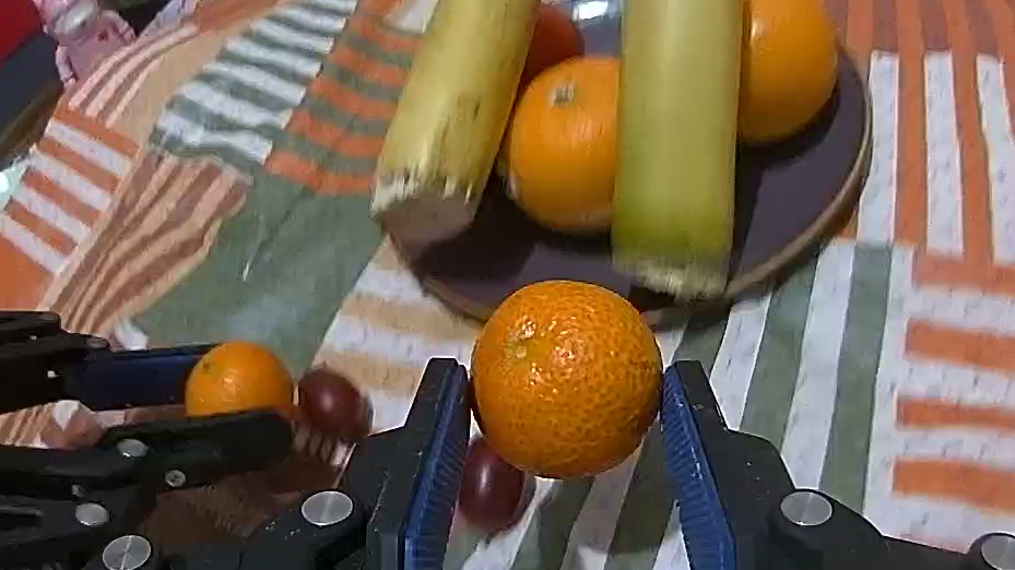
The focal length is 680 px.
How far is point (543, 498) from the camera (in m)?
0.171
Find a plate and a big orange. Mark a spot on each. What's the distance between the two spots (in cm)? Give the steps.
Plate: pixel (799, 187), depth: about 21.4 cm
Big orange: pixel (568, 364), depth: about 11.4 cm
Offset across the image: about 8.5 cm
Depth offset = 21.4 - 11.4 = 10.0 cm
Straight-line distance = sqrt(offset across the image^2 + depth offset^2) = sqrt(8.5^2 + 10.0^2) = 13.1 cm
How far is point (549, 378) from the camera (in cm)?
11.4
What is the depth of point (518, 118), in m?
0.222
